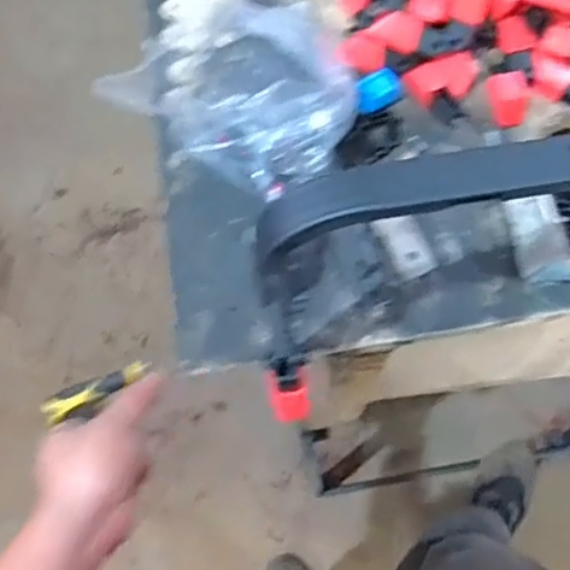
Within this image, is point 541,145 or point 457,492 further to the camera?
point 457,492

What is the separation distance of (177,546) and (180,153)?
854 mm

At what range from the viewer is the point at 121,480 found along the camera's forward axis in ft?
1.719

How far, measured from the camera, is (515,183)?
14.95 inches

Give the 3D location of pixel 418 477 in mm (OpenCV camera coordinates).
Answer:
(254, 361, 1331)

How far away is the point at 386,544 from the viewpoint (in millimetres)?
1295

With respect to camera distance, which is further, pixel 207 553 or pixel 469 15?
pixel 207 553

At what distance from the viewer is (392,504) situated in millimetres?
1328

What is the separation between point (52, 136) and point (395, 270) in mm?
1319

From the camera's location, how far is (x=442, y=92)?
735 millimetres

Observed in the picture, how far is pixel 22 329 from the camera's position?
1.498m

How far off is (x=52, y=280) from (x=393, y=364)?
2.583 ft

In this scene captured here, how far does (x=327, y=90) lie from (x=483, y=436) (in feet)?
2.995

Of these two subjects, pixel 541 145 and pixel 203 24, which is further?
pixel 203 24

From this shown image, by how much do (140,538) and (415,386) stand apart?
57.7 centimetres

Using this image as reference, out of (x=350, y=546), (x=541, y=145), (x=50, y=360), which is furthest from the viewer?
(x=50, y=360)

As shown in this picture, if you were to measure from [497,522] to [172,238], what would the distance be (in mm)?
818

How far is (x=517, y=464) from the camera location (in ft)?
4.059

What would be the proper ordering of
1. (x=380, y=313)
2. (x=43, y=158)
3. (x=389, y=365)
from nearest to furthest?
(x=380, y=313), (x=389, y=365), (x=43, y=158)

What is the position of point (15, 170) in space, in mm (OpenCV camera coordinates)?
(-649, -279, 1722)

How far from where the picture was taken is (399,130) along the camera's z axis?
29.20 inches

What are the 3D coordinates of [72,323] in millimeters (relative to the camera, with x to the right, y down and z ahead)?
(-441, 78, 1508)

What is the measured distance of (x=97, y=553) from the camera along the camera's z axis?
0.504 metres
